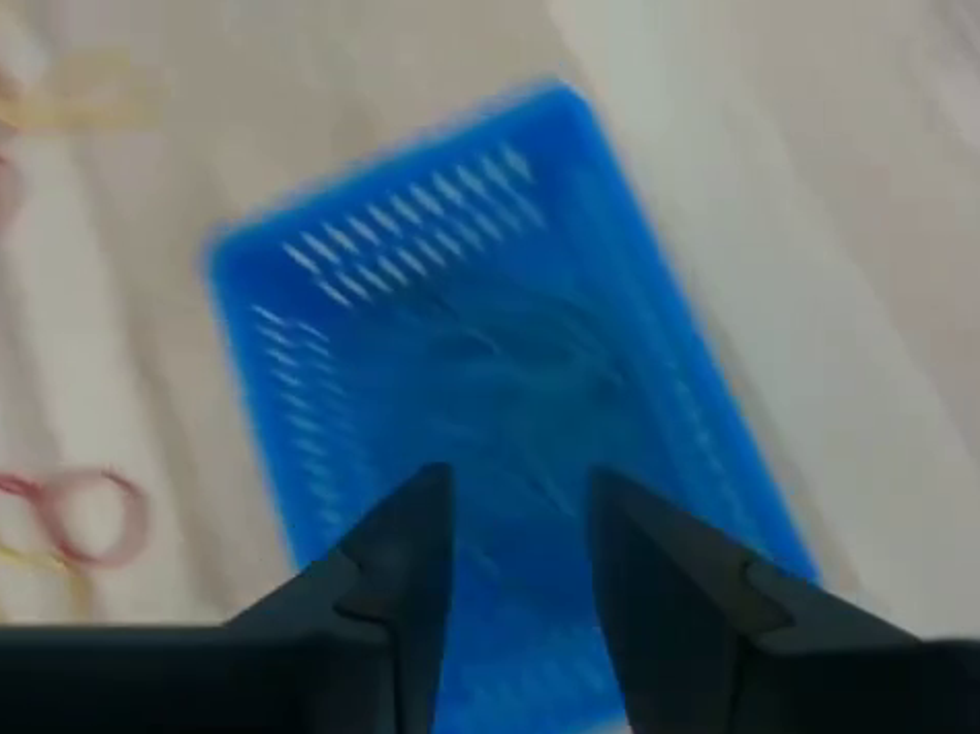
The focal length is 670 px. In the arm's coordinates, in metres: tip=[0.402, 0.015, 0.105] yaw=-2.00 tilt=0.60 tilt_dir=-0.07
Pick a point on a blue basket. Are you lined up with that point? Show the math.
Blue basket: pixel (463, 330)
Going straight down, the gripper lands at: (575, 496)
Error right in the picture ≈ -0.035 m
Error up in the picture ≈ 0.055 m
Picture right, in the arm's axes = (cos(yaw), sin(yaw)) = (cos(-2.00), sin(-2.00)) = (-0.416, -0.909)
Picture up, in the arm's axes = (-sin(yaw), cos(yaw)) = (0.909, -0.416)
Move = error right * picture right + error up * picture up = -0.035 * (-0.416, -0.909) + 0.055 * (0.909, -0.416) = (0.065, 0.009) m
New position = tip + move = (0.402, 0.015) + (0.065, 0.009) = (0.467, 0.024) m
Length of the move = sqrt(0.065^2 + 0.009^2) = 0.066 m
Lined up (within 0.02 m)? 0.066 >= 0.02, so no
